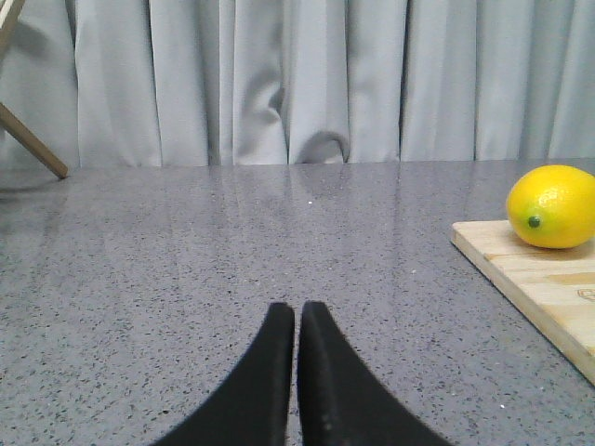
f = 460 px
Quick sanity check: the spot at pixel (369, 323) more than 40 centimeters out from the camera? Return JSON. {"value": false}
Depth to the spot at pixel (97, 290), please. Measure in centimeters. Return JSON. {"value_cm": 35.0}
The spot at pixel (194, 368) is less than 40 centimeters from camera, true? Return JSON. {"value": true}
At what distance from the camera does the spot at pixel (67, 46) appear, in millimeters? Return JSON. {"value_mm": 676}
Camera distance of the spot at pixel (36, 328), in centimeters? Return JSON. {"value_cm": 30.4}
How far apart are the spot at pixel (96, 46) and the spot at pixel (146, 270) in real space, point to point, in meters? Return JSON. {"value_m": 0.433}
